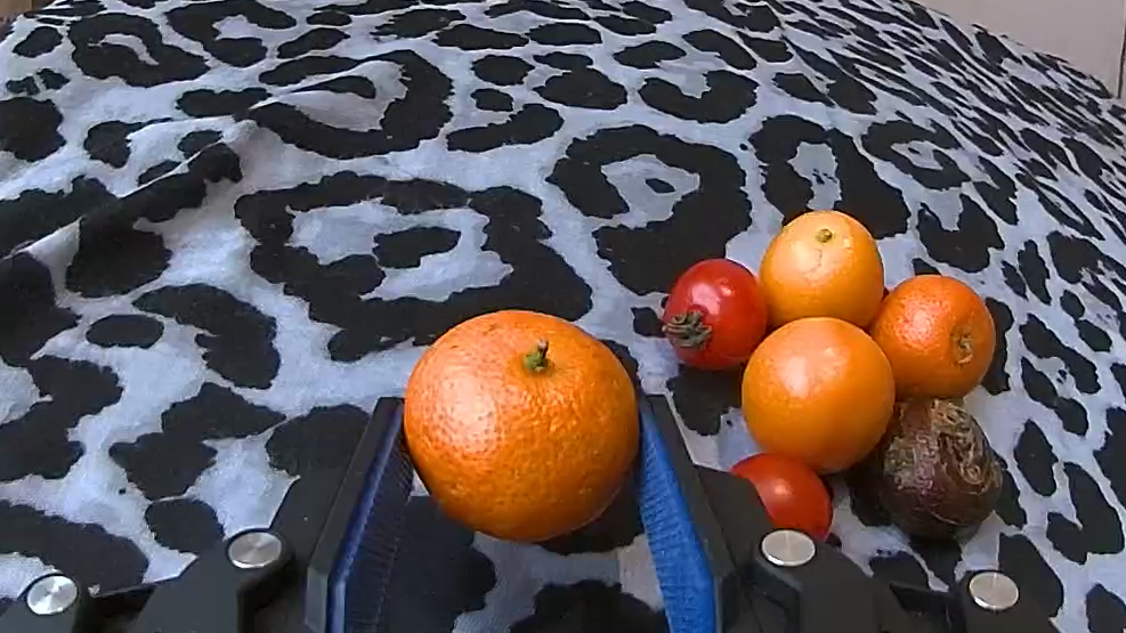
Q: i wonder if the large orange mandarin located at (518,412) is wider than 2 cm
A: yes
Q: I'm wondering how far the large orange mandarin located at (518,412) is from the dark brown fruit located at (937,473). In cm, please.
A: 11.3 cm
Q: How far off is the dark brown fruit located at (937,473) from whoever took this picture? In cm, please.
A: 14.2 cm
